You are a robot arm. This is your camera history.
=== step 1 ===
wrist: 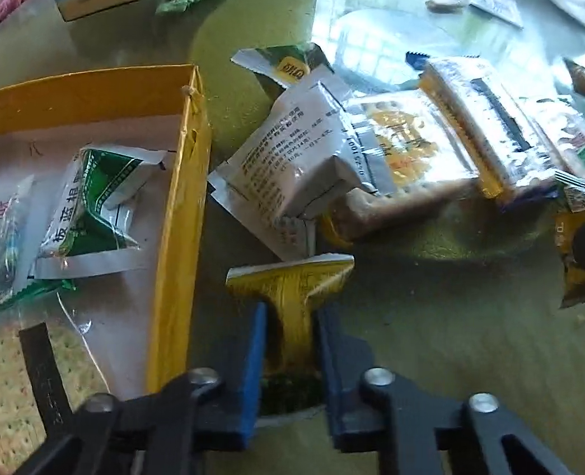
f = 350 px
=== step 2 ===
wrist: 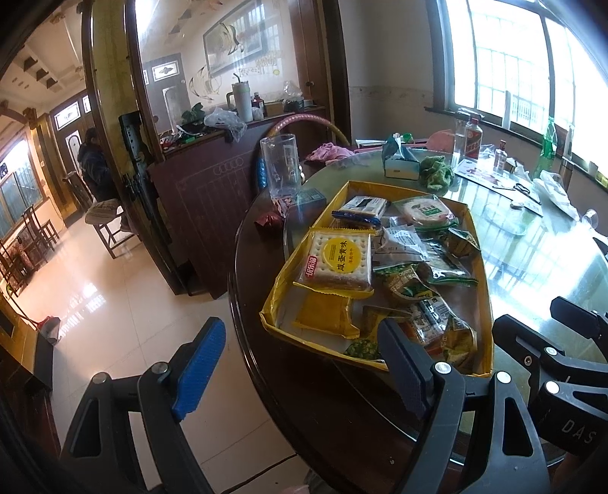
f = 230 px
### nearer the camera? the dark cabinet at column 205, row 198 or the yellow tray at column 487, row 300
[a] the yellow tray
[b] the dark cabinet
a

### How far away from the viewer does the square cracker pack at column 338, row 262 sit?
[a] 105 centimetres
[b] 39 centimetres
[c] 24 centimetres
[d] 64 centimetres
c

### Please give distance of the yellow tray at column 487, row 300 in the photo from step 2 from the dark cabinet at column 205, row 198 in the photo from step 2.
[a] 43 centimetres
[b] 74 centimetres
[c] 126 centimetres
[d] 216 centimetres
c

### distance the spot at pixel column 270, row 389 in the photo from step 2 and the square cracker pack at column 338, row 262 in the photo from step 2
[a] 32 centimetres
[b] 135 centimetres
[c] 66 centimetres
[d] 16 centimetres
d

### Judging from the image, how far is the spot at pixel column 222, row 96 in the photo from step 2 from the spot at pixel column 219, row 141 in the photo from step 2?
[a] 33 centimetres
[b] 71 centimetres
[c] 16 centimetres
a

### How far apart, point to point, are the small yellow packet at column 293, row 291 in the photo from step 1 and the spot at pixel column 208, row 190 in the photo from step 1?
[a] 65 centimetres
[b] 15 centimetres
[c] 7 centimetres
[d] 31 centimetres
c

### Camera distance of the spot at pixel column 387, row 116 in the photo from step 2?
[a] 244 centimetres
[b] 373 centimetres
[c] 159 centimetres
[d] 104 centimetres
c

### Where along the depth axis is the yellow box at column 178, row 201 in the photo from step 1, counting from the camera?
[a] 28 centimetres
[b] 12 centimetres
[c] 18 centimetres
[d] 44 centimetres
b

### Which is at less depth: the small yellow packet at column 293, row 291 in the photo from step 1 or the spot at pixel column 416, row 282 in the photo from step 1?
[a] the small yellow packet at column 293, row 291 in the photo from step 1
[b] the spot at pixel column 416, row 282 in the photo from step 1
a

